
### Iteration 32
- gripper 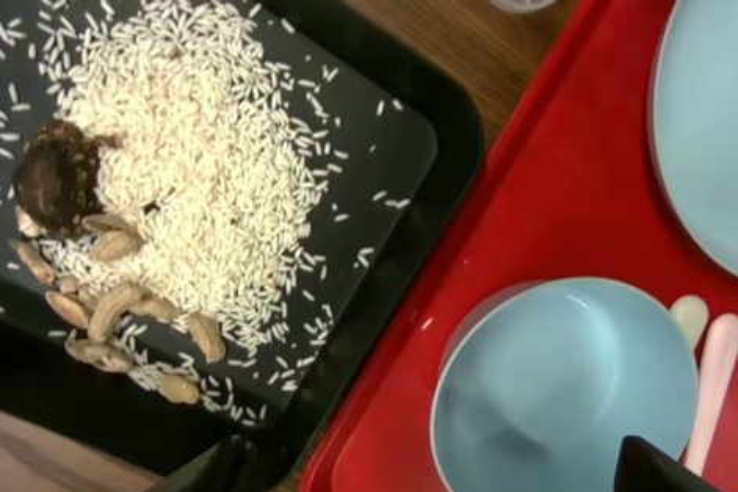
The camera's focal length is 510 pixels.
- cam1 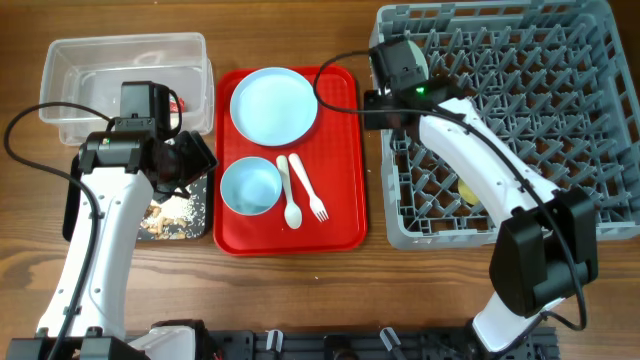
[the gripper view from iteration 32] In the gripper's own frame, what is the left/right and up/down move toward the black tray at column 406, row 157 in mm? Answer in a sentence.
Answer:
Before approaching the black tray at column 406, row 157, the arm must first move 14 mm to the left and 23 mm up.

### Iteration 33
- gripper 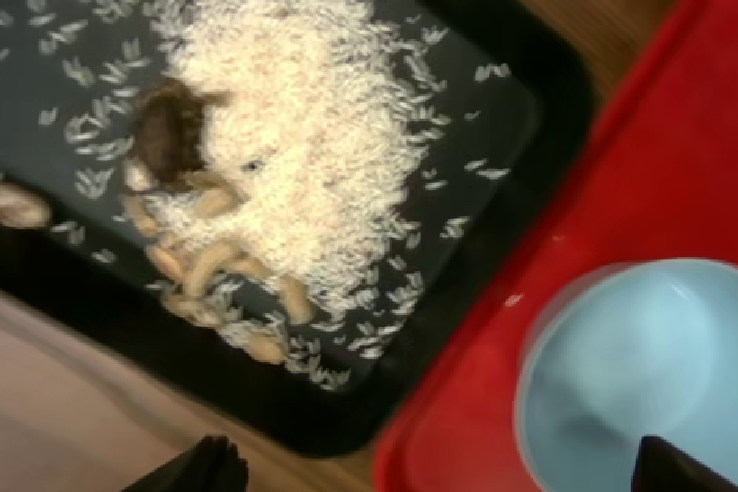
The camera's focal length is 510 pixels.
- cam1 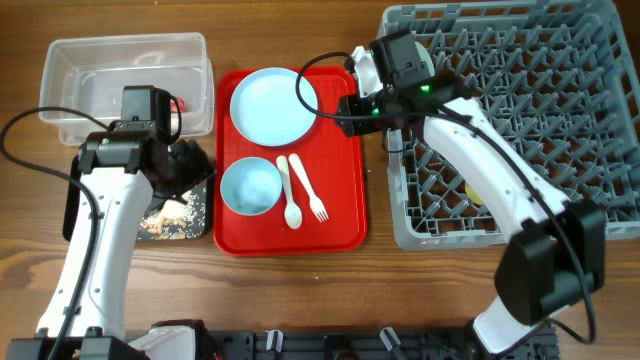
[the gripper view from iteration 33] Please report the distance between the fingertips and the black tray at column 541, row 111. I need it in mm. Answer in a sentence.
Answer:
From the fingertips, the distance to the black tray at column 541, row 111 comes to 164 mm.
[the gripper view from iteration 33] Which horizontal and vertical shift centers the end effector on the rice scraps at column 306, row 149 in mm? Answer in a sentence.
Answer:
For the TCP to aim directly at the rice scraps at column 306, row 149, the required in-plane correction is 54 mm to the left and 30 mm up.
